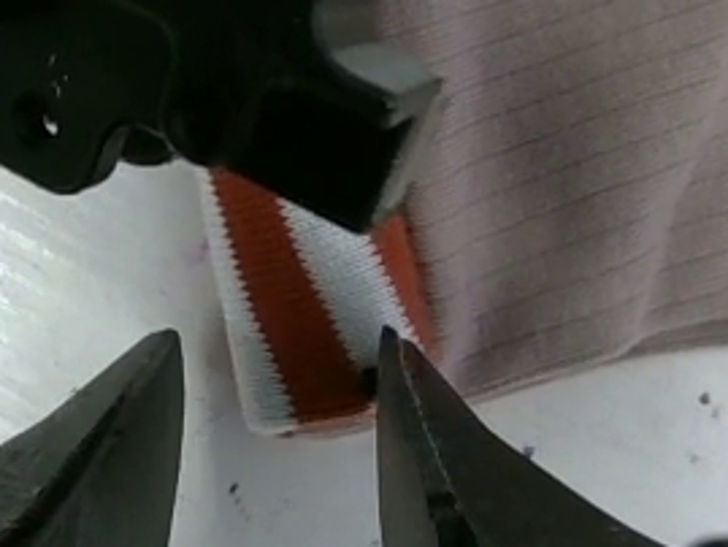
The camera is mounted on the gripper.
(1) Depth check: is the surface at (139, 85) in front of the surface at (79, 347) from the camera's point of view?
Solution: Yes.
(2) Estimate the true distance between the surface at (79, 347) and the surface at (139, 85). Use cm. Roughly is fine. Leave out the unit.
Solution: 11
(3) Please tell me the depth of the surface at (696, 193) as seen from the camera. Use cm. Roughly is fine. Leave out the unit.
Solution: 18
